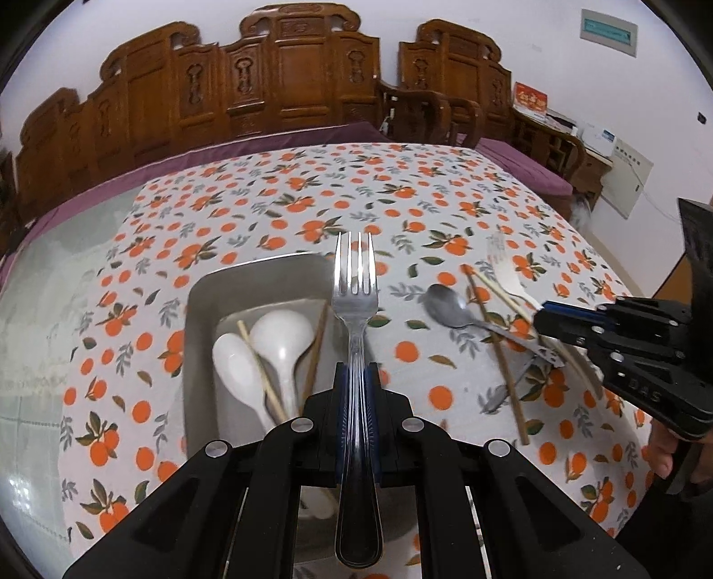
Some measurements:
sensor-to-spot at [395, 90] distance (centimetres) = 84
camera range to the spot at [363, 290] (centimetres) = 16
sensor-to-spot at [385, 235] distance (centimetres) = 34
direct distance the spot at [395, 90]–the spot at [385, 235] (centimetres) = 86
